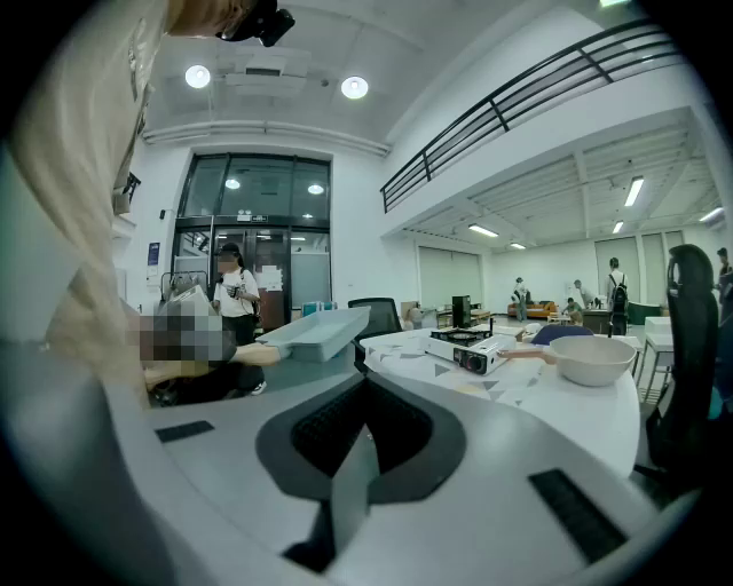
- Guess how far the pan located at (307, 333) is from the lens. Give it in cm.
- The pan located at (307, 333) lies at roughly 41.8 cm from the camera.
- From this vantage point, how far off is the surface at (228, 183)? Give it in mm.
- Seen from the camera, the surface at (228, 183) lies at a depth of 2944 mm.
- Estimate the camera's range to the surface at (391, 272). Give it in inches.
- The depth of the surface at (391, 272) is 170.4 in.
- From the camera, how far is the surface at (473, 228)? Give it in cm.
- The range from the camera to the surface at (473, 228) is 317.1 cm.
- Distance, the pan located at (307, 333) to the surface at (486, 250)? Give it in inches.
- From the pan located at (307, 333) to the surface at (486, 250) it is 287.4 in.
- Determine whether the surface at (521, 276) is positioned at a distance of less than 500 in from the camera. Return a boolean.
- true
